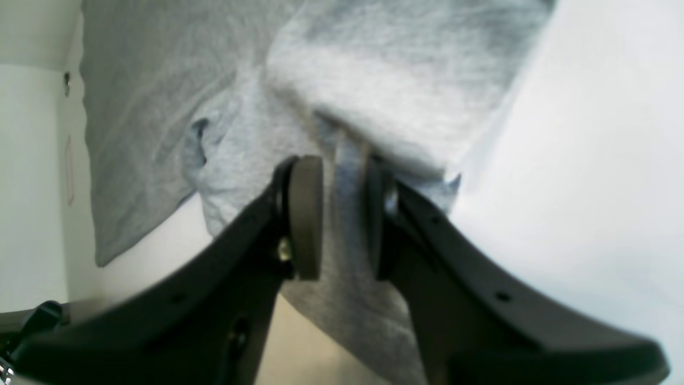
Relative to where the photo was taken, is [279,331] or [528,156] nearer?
[528,156]

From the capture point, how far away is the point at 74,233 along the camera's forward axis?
19.51 inches

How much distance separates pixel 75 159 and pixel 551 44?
596mm

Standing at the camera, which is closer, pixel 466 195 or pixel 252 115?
pixel 466 195

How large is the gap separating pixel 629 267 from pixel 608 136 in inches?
1.38

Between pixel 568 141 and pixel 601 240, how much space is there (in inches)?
1.12

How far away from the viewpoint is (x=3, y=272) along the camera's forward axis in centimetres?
54.3

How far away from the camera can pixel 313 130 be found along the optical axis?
0.434 feet

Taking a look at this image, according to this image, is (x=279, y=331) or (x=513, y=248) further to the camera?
(x=279, y=331)

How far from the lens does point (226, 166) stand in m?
0.16

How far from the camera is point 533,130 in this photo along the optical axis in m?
0.09

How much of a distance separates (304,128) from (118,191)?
0.984ft

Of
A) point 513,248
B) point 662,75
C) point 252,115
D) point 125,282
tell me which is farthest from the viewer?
point 125,282

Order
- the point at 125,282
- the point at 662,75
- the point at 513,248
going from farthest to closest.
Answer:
the point at 125,282
the point at 513,248
the point at 662,75

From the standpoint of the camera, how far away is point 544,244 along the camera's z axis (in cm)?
8.8

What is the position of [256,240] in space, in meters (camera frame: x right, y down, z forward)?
(-0.022, 0.012, 0.075)

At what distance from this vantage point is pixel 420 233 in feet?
0.26

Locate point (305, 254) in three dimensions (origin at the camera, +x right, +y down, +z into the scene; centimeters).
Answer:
(-1.1, 1.9, 8.8)

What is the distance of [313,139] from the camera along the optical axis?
133 mm

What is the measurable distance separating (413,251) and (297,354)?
118 millimetres

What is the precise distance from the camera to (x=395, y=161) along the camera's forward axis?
104 mm

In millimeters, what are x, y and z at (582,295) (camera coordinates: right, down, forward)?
(69, 30, 83)

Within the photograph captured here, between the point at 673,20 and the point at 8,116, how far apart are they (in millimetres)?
885
